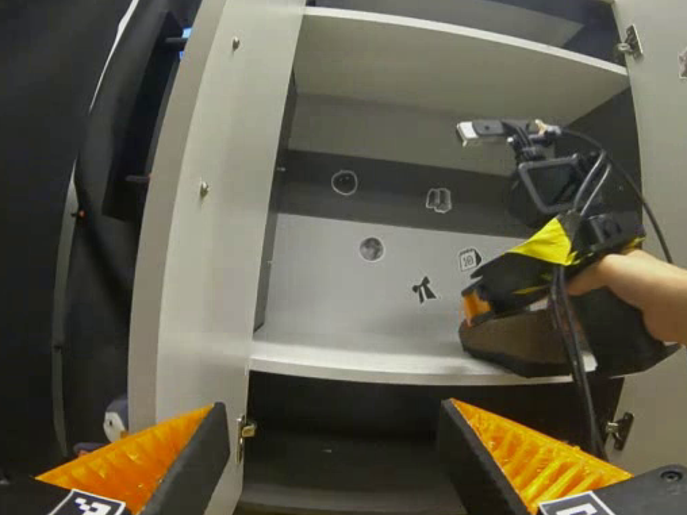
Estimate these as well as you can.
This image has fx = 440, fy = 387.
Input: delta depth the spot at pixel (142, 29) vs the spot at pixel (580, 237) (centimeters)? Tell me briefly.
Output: Around 68.4 cm deeper.
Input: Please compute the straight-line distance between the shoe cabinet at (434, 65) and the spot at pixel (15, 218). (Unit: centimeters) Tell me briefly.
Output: 90.9 cm
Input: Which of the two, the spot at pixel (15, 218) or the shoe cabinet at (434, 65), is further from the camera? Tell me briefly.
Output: The spot at pixel (15, 218), I'd say.
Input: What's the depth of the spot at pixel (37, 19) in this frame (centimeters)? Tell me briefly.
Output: 66.2 cm or so.
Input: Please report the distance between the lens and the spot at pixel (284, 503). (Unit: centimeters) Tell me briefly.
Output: I'd say 42.5 cm.
